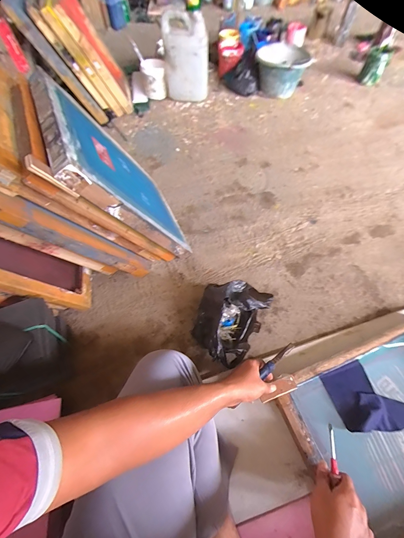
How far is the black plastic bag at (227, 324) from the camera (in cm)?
64.7
